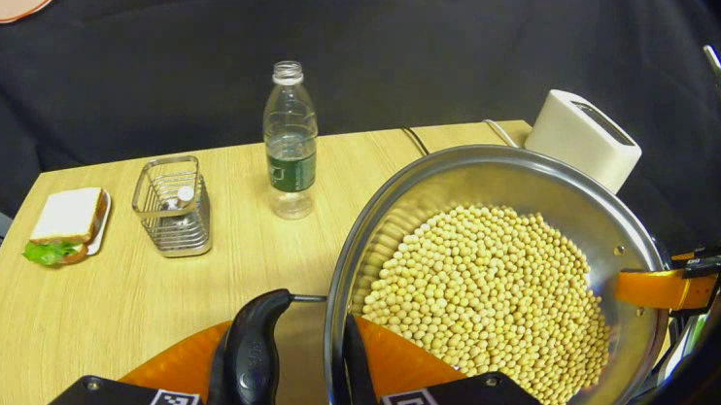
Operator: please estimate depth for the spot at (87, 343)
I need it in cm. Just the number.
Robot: 16.4
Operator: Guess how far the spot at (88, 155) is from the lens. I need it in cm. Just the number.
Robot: 41.3
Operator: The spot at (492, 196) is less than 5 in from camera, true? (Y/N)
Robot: N
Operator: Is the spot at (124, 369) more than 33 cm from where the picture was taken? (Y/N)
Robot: N
